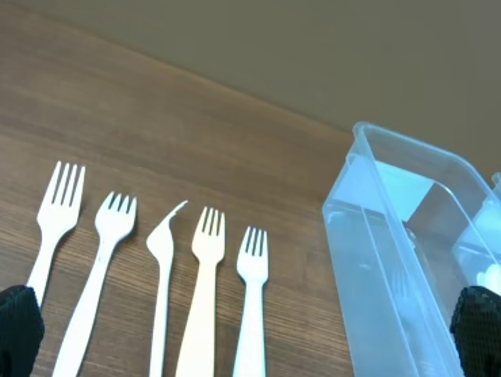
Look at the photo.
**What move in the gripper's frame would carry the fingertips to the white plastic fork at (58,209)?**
14.2 centimeters to the left; 10.8 centimeters down; 20.0 centimeters forward

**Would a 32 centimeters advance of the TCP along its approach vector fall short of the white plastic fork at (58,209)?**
No

